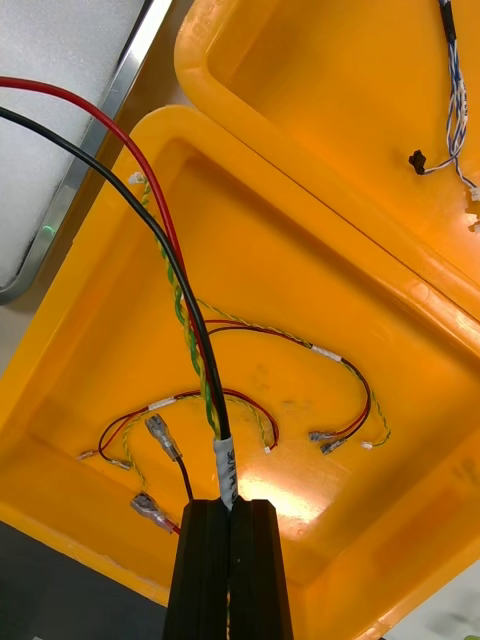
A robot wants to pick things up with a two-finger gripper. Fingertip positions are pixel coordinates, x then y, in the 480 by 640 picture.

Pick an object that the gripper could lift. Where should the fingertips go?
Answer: [[397, 178], [428, 147]]

